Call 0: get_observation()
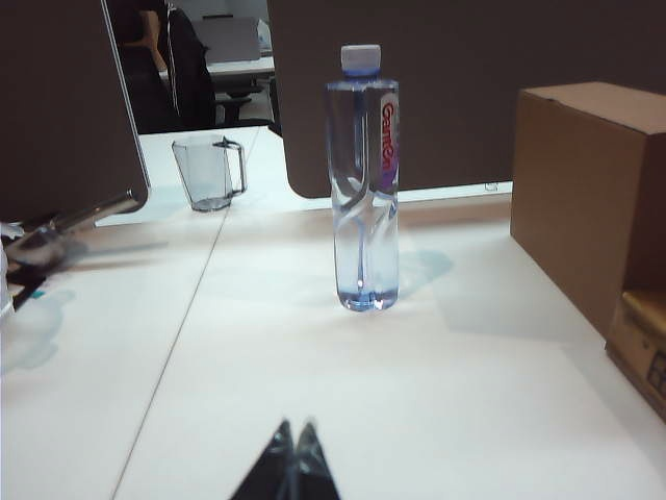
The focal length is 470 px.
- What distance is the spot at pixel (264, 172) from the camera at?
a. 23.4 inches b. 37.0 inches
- b
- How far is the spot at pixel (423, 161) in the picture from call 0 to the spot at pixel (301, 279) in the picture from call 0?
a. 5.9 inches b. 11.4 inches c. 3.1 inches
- b
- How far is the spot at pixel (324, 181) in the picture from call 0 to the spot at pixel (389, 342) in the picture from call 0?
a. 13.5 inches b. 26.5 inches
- a
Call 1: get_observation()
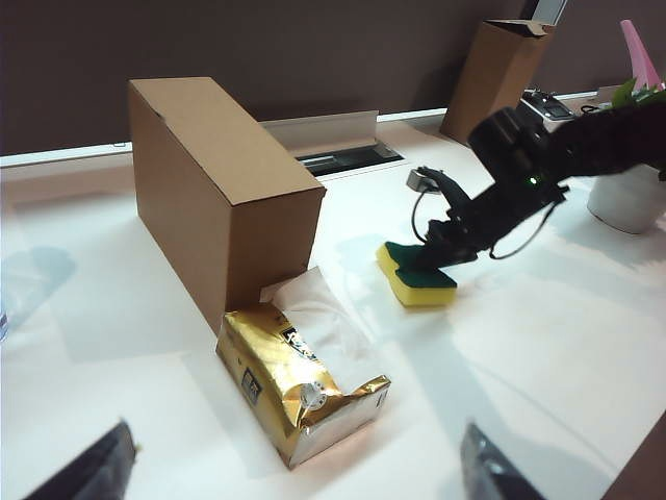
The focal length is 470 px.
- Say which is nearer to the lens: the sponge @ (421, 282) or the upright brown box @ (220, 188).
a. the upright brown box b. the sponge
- a
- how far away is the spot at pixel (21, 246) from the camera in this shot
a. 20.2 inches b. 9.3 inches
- a
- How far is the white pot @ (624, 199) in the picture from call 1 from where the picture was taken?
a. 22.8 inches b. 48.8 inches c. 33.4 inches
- c
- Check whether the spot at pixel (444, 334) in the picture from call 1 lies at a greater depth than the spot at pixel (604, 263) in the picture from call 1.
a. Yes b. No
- b
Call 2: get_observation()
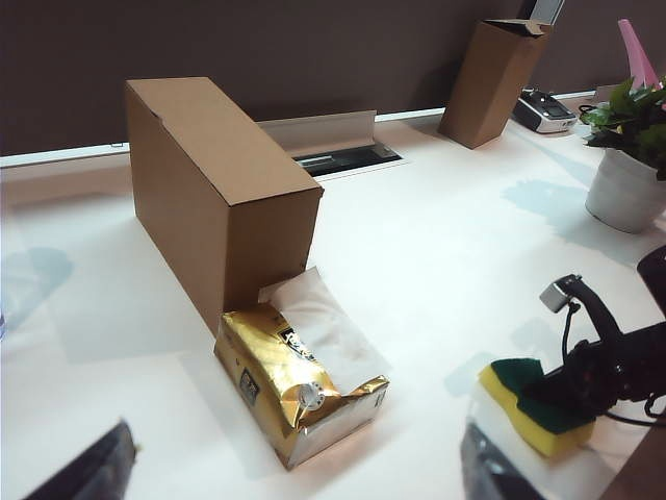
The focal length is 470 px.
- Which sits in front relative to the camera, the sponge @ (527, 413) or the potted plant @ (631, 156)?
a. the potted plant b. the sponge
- b
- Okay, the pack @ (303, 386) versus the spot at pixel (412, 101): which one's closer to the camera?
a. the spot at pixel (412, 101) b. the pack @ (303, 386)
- b
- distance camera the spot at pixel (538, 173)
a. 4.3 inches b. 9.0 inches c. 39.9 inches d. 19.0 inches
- c
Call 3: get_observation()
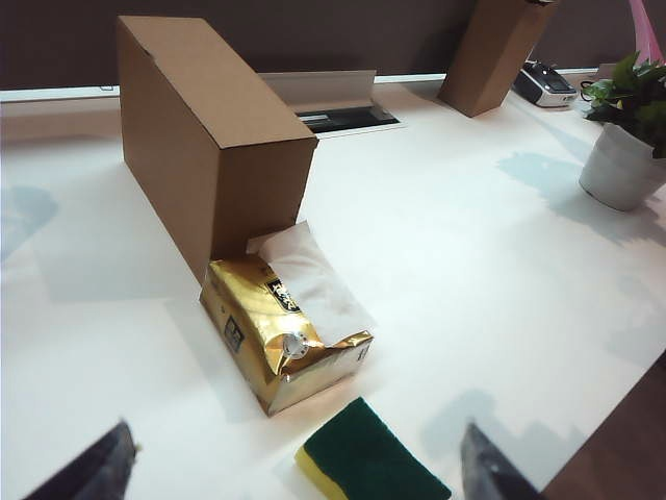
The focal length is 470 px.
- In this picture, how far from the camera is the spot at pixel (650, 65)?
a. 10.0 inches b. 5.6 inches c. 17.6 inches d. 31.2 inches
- d
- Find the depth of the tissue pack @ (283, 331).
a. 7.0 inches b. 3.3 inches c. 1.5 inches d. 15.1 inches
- d
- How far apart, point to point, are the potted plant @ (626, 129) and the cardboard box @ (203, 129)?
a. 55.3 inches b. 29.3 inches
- b
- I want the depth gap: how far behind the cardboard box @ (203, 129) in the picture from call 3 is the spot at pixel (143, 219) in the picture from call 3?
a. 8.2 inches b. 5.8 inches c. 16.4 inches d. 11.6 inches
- b
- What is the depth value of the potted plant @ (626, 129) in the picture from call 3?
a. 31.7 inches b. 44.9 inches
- a
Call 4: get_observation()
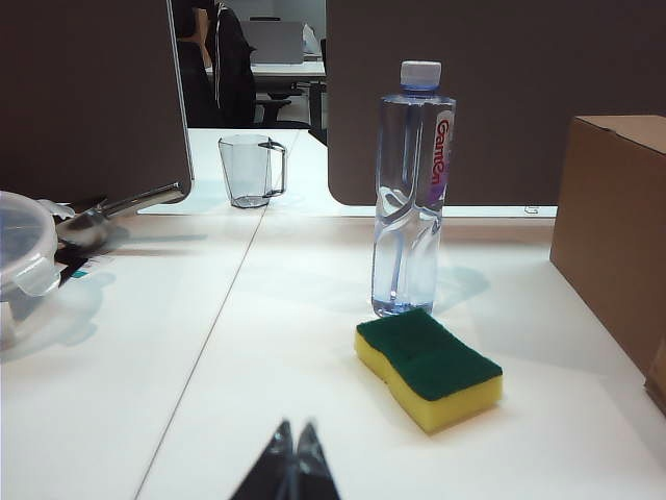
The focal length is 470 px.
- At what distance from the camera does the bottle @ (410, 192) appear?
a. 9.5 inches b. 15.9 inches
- b
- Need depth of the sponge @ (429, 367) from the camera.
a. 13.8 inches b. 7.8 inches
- a
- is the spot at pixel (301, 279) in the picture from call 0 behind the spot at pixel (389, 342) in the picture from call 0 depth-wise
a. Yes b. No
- a
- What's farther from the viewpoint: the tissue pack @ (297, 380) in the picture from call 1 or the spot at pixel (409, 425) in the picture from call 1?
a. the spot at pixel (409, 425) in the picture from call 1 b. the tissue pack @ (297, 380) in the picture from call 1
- a
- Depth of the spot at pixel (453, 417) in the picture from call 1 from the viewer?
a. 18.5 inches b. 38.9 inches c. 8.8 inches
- a
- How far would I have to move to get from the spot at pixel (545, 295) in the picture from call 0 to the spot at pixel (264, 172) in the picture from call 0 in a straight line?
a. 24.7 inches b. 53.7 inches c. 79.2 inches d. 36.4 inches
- a
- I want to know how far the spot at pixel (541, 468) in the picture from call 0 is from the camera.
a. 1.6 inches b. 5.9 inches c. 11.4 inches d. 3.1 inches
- c
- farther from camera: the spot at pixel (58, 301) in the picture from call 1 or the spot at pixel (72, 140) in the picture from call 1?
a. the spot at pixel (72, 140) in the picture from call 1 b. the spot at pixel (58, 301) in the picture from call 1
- a
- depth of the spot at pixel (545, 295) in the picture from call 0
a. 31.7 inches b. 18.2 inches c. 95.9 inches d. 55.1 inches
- b
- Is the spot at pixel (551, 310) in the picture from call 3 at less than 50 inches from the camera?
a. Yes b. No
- a
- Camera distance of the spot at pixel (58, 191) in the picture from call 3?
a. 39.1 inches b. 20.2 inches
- b
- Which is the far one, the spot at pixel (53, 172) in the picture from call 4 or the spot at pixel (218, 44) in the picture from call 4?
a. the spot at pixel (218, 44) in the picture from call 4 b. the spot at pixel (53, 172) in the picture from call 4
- a
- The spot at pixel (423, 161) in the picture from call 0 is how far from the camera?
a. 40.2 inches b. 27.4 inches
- b
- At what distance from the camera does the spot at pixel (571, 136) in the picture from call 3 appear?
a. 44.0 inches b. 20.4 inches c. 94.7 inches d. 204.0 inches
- a
